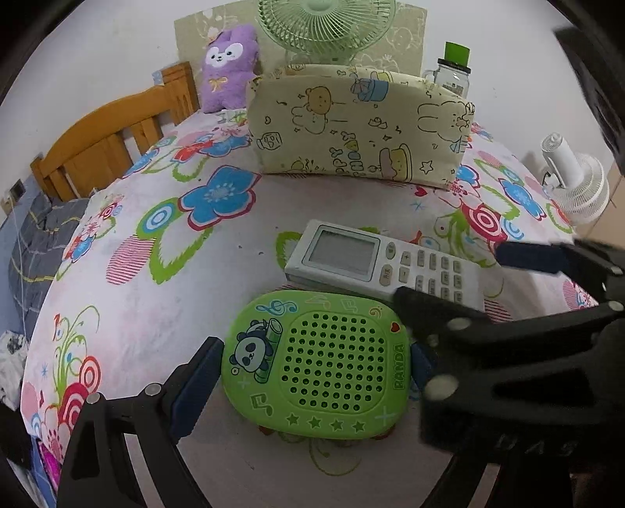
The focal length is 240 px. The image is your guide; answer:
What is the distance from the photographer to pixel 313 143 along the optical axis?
7.41 inches

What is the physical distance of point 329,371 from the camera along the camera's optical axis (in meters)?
0.102

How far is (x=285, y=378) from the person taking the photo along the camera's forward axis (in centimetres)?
10.2

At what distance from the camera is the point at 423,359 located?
0.093 metres

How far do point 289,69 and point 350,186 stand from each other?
0.197 metres

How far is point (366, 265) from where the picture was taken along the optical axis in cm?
13.4

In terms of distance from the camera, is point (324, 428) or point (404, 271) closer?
point (324, 428)

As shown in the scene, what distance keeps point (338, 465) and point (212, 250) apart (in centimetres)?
16.1

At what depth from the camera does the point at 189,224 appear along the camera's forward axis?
7.30 inches

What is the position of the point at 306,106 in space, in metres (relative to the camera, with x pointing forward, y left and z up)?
(0.158, 0.007, 0.132)

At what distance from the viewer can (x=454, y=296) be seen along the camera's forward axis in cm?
11.9

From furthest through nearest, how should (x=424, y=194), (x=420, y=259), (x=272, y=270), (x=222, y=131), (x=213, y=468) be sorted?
1. (x=222, y=131)
2. (x=424, y=194)
3. (x=272, y=270)
4. (x=420, y=259)
5. (x=213, y=468)

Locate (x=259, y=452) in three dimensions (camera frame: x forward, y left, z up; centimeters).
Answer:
(9.2, 2.8, -8.8)

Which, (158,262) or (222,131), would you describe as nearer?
(158,262)

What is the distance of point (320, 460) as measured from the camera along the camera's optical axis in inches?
3.54

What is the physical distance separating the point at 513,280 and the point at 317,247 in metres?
0.162

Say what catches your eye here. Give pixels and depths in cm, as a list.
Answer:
- flowered tablecloth (156, 313): 13.7 cm
- green panda speaker (318, 364): 10.7 cm
- cartoon-print fabric organizer (359, 129): 17.1 cm

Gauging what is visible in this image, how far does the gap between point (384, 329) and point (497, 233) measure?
166mm
